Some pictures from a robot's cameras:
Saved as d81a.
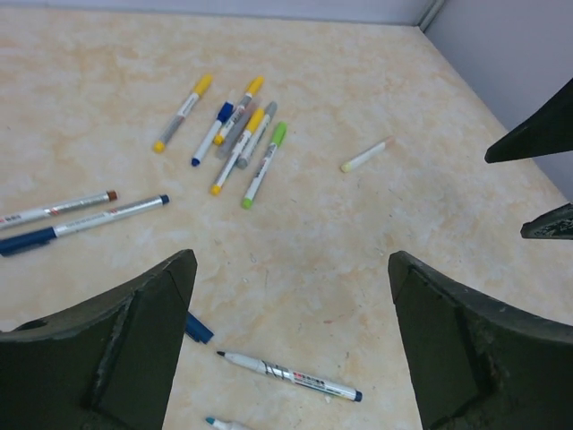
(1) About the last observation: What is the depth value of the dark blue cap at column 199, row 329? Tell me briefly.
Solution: 29 cm, roughly.
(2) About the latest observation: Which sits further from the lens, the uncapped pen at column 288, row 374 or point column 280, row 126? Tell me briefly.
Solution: Point column 280, row 126, by depth.
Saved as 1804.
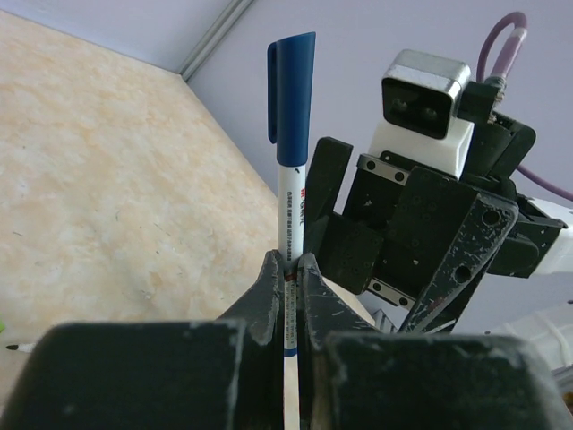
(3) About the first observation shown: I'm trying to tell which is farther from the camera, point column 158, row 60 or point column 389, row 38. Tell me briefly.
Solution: Point column 389, row 38 lies farther out.
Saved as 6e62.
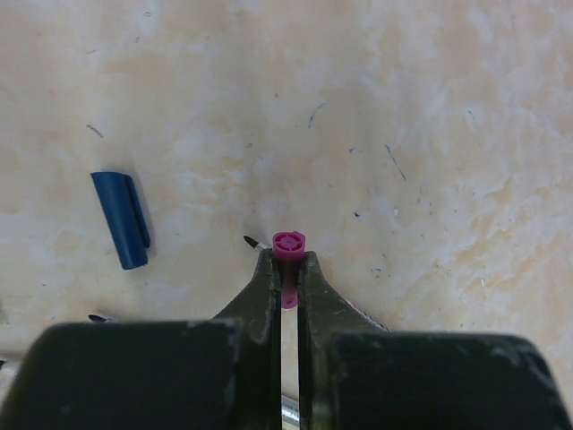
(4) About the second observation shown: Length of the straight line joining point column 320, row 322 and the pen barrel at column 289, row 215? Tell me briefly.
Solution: ~5 cm
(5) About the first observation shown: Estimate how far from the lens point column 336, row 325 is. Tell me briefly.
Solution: 35 cm.
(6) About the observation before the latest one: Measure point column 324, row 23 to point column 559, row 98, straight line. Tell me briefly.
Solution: Just about 46 cm.
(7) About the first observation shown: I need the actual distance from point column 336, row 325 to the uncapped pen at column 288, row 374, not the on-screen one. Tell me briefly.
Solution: It's about 7 cm.
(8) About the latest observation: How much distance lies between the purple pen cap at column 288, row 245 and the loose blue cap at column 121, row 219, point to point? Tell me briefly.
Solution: Just about 7 cm.
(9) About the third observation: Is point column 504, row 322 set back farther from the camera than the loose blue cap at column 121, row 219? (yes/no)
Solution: Yes
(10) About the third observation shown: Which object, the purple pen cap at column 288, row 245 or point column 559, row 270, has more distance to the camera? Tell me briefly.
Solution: It's point column 559, row 270.
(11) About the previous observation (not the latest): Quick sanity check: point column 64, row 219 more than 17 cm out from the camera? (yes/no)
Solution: Yes
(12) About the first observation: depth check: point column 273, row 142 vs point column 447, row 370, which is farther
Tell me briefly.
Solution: Point column 273, row 142, it's more distant.
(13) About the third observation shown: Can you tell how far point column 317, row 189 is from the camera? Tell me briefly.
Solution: Close to 18 cm.
